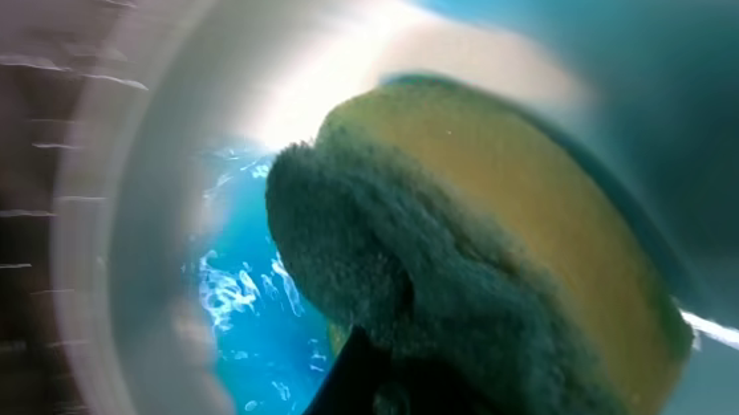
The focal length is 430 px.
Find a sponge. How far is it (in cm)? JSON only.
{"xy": [459, 245], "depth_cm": 7.5}
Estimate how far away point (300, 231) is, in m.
0.090
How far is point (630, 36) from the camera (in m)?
0.077
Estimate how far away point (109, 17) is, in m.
0.082
